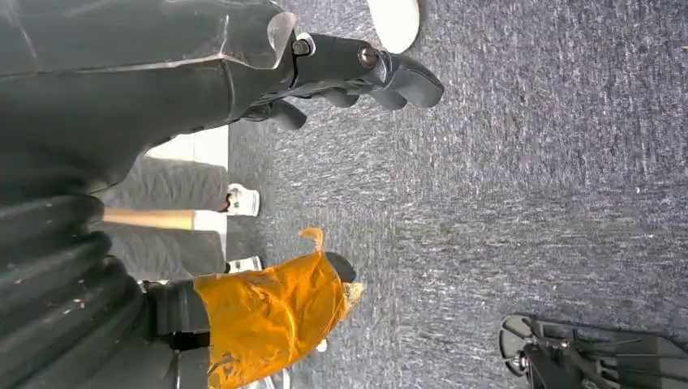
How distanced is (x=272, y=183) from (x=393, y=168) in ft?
1.525

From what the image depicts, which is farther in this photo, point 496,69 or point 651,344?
point 496,69

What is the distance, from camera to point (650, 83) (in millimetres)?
419

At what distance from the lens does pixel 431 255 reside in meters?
0.641

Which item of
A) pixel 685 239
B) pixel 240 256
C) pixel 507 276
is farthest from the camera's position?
pixel 240 256

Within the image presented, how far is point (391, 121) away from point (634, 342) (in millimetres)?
515

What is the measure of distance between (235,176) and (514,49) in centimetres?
96.5

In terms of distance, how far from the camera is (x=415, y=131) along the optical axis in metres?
0.677

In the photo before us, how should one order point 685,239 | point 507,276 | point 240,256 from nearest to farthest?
point 685,239
point 507,276
point 240,256

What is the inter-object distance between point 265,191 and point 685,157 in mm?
934

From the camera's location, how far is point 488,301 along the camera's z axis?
557 millimetres

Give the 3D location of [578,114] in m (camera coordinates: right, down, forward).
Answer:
(0.318, -0.111, 0.473)

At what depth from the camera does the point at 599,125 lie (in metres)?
0.454

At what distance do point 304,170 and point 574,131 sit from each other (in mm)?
624

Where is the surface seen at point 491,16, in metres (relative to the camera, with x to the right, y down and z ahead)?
(0.241, -0.294, 0.570)

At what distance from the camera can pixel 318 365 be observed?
86.6cm

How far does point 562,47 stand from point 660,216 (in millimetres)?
256

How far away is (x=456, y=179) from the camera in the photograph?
1.993ft

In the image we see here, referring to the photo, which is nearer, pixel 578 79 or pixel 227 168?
pixel 578 79

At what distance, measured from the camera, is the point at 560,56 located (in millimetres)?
492

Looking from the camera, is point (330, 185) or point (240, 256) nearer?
point (330, 185)

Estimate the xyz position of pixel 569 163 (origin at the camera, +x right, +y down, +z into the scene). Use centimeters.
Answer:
(31.0, -4.6, 47.8)

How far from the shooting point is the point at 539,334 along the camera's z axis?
0.486 metres
